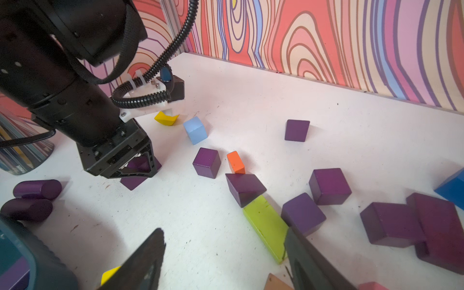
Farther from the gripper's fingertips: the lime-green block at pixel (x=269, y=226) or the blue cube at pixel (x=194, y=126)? The blue cube.
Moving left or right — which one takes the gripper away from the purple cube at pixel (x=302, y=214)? Left.
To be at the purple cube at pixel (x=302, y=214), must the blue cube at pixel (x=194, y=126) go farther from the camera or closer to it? Closer.
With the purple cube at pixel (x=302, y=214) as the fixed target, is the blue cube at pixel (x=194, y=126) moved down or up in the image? Down.
